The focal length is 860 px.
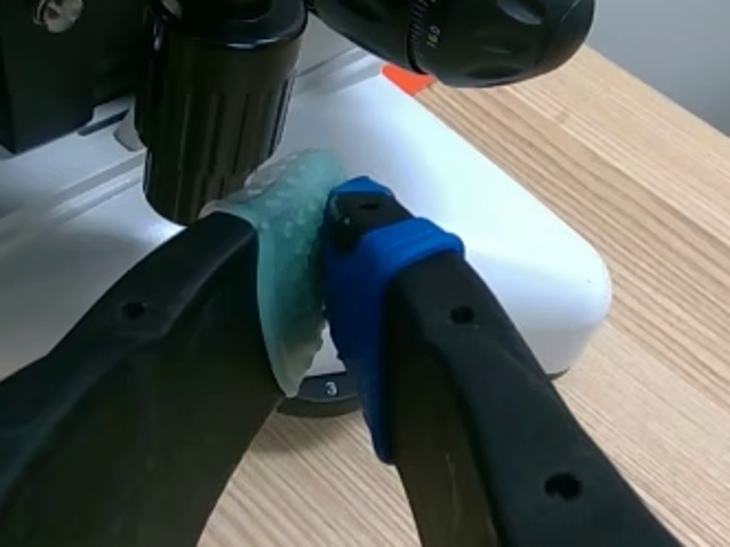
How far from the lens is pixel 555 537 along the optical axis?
0.063m

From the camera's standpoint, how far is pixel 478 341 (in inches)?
3.38

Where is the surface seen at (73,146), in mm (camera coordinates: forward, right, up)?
(196, -66, 29)

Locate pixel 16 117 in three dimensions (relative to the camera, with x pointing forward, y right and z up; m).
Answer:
(0.181, -0.073, 0.033)

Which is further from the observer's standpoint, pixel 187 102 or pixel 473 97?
pixel 473 97

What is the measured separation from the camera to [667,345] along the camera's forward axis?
298 mm

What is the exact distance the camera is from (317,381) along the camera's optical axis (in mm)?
230

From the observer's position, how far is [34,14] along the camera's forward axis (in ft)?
0.541

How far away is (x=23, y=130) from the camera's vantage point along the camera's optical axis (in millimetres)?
185

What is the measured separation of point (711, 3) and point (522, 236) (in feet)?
3.348

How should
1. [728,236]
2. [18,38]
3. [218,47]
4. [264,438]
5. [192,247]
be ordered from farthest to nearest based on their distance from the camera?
1. [728,236]
2. [264,438]
3. [18,38]
4. [218,47]
5. [192,247]

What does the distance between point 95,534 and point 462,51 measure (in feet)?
0.415

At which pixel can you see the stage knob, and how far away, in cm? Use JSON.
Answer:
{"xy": [214, 110], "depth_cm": 14.5}

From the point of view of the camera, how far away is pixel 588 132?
373 millimetres

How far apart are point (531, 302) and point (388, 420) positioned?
139 mm

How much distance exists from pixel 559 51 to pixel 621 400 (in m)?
0.140

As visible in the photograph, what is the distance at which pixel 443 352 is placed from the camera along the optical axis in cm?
8.5

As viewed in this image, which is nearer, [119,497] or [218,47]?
[119,497]
